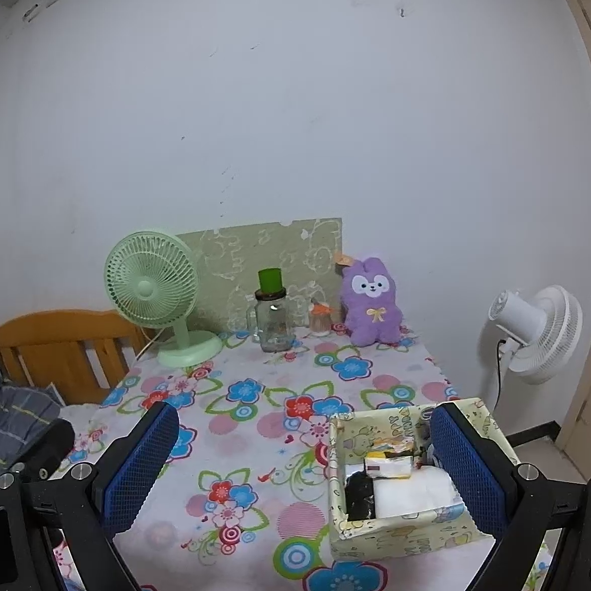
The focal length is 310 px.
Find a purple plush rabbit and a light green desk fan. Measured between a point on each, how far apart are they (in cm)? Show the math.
Purple plush rabbit: pixel (369, 287), depth ≈ 72.0 cm
Light green desk fan: pixel (150, 271), depth ≈ 55.7 cm
Gap across the image ≈ 45.7 cm
Depth gap = 72.0 - 55.7 = 16.3 cm
Straight-line distance = √(gap across the image² + depth gap²) = √(45.7² + 16.3²) = 48.5 cm
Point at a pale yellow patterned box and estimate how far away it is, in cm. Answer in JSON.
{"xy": [438, 528], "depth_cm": 21.4}
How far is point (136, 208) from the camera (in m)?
0.72
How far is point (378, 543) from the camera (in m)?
0.22
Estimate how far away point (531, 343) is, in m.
0.67
